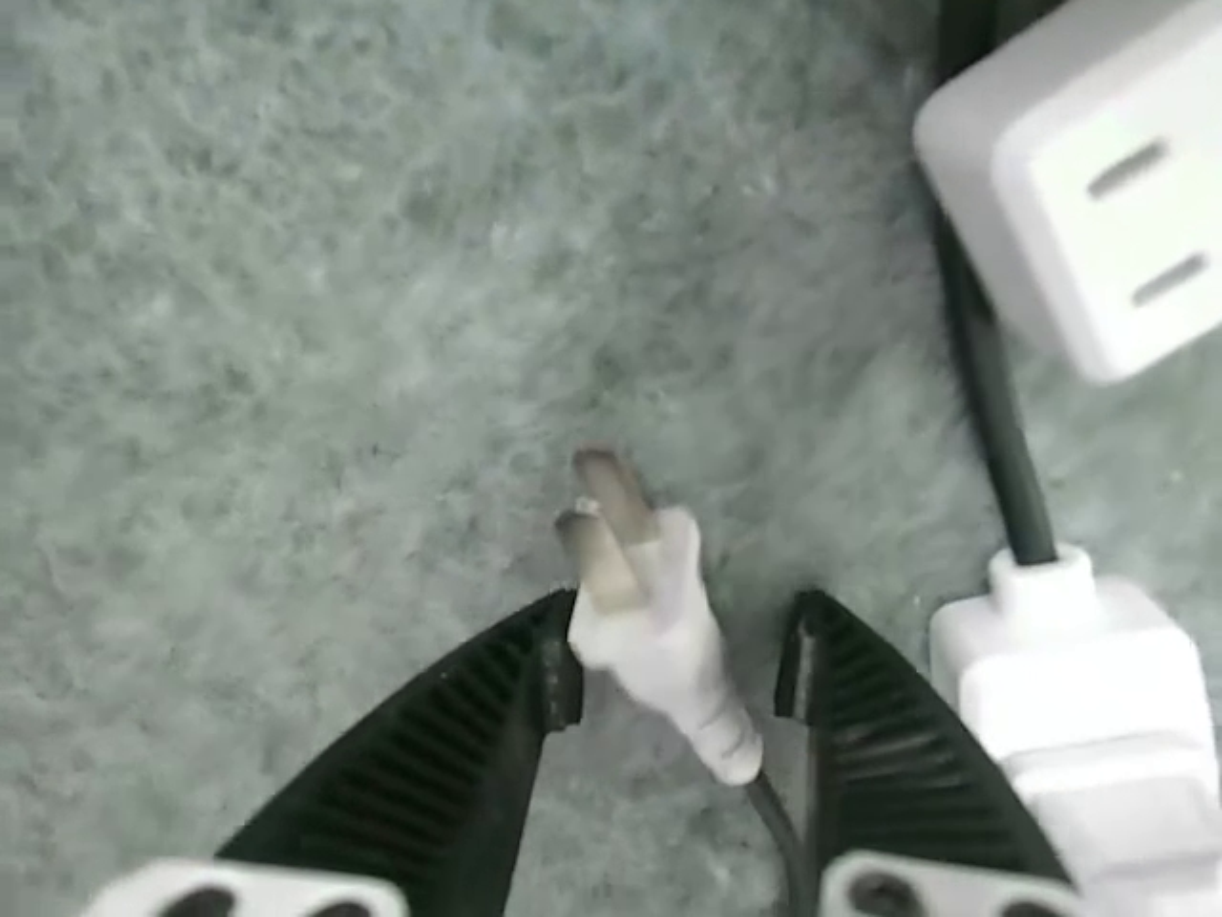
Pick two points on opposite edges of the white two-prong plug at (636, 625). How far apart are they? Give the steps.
Physical span ≈ 1.8 cm
Opposite edges: (572, 645), (709, 604)
Span in pixels = √((709 − 572)² + (645 − 604)²) = 143 px
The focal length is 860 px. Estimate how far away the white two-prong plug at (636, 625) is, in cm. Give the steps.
Distance from the camera = focal length × physical span ÷ span in pixels = 860 × 1.8 ÷ 143 = 10.8 cm
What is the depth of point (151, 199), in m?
0.099
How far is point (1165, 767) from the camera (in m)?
0.100
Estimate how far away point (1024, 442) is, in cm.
10.9
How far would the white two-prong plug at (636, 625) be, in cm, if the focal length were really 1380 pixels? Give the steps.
Distance from the camera = focal length × physical span ÷ span in pixels = 1380 × 1.8 ÷ 143 = 17.4 cm
